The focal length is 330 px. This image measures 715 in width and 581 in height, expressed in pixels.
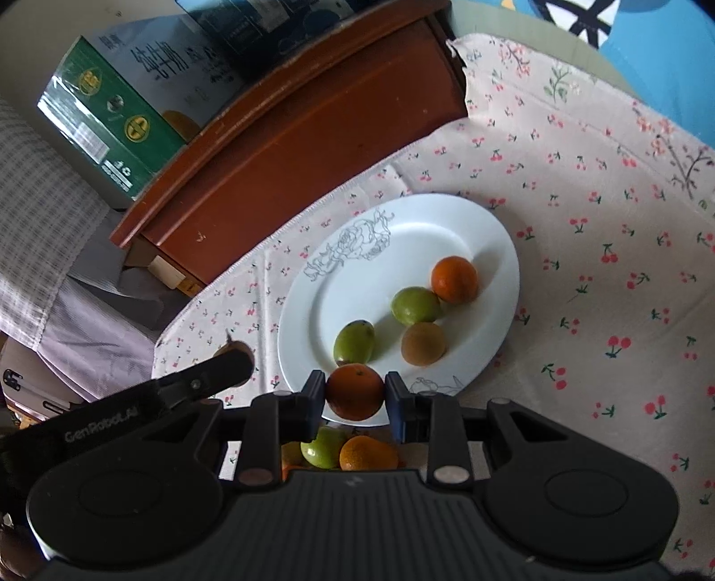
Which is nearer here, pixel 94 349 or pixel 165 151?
pixel 165 151

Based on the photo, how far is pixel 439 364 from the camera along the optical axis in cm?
19.6

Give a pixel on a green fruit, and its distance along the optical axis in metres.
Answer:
(323, 447), 0.194 metres

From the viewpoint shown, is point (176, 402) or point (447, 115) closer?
point (176, 402)

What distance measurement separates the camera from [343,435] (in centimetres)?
20.0

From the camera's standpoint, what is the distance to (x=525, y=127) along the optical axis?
9.99 inches

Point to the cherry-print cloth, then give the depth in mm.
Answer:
(603, 267), 171 mm

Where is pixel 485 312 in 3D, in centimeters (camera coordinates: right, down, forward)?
(8.3, 0.7, 19.7)

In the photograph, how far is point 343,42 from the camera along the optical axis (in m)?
0.247

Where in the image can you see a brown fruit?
(422,343)

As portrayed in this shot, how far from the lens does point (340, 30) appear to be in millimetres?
238

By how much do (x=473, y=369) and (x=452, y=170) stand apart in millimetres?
211

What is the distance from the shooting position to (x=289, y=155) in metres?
0.342

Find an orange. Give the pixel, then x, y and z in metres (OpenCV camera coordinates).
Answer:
(355, 392), at (0.001, 0.038, 0.133)

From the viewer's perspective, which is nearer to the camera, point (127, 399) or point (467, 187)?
point (127, 399)

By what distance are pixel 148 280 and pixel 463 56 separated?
2.066 ft

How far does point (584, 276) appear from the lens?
0.177 m

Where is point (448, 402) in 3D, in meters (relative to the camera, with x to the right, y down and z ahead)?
(0.027, 0.029, 0.089)

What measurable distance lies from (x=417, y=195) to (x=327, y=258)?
0.338ft

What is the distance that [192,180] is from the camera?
1.093 ft

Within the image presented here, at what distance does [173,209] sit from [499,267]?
0.362 meters
